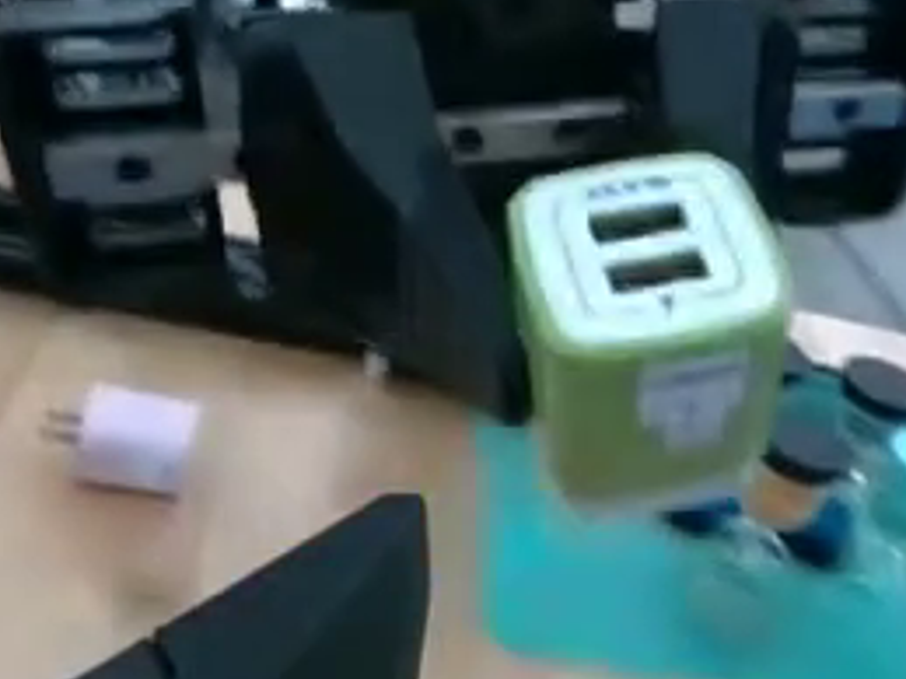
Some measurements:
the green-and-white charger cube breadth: 3.3 centimetres
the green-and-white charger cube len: 4.7 centimetres
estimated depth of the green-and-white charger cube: 14.5 centimetres
